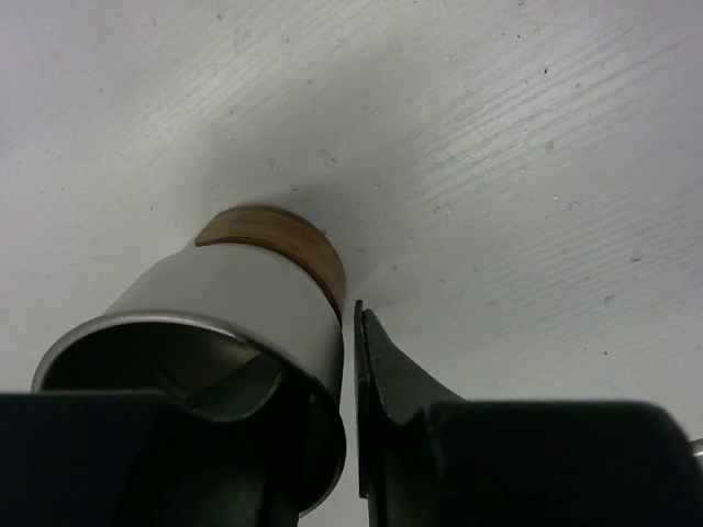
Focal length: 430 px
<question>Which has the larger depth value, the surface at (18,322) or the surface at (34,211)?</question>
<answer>the surface at (18,322)</answer>
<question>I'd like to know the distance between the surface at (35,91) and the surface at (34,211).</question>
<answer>47mm</answer>
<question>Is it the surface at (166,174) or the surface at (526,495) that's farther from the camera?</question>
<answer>the surface at (166,174)</answer>
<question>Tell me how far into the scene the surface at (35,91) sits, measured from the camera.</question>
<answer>148mm</answer>
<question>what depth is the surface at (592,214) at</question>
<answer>158mm</answer>
